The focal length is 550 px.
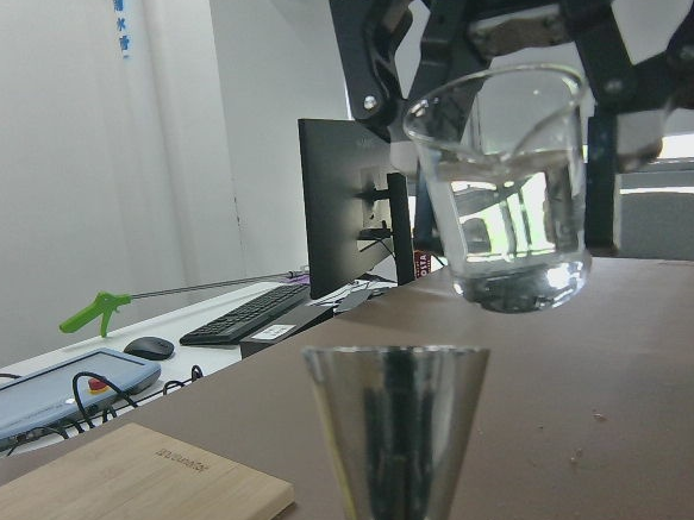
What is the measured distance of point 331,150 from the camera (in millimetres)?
1036

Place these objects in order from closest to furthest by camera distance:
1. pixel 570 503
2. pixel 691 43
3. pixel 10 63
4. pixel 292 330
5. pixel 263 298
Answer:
pixel 691 43 → pixel 570 503 → pixel 292 330 → pixel 263 298 → pixel 10 63

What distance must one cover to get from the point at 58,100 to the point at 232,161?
0.845 m

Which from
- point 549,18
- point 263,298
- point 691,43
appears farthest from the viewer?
point 263,298

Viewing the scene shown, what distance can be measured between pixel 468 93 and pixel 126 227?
2870 millimetres

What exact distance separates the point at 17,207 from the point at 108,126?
22.94 inches

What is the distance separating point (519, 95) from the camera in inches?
6.10

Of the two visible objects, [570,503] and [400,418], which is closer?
[400,418]

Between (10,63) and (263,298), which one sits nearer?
(263,298)

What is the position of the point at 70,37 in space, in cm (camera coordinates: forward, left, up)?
(252.3, 124.5, 100.4)

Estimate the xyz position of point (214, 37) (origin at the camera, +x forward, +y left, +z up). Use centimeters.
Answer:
(234.6, 55.4, 93.3)

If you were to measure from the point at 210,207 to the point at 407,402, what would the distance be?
2516 millimetres

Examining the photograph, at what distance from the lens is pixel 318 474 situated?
50.1cm

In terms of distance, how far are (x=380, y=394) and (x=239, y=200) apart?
7.994 ft

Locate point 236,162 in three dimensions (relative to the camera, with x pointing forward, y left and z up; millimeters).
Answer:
(2468, 490, 432)

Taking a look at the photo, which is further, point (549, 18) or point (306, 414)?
point (306, 414)

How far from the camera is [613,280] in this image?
1.045m

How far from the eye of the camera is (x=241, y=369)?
779mm

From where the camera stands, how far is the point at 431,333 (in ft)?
2.781

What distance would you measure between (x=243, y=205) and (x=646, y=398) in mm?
2117

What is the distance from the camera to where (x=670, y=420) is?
20.87 inches

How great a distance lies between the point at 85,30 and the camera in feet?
8.434

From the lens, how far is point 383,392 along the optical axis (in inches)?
4.91
